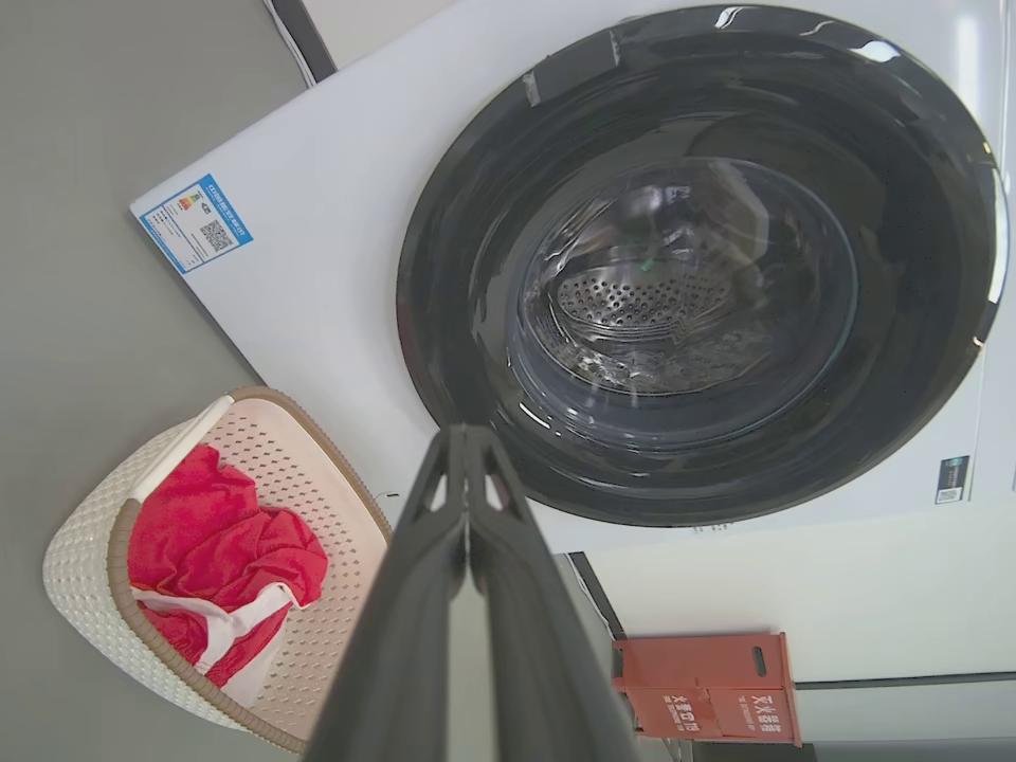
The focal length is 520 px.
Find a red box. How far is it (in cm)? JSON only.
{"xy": [707, 686], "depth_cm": 161.5}
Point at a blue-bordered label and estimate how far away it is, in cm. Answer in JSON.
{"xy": [194, 225], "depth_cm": 55.0}
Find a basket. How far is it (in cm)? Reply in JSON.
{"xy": [255, 424], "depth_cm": 52.9}
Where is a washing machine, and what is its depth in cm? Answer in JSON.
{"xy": [725, 245], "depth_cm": 46.0}
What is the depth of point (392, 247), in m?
0.508
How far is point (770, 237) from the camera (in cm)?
43.5
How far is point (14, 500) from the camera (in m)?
0.417
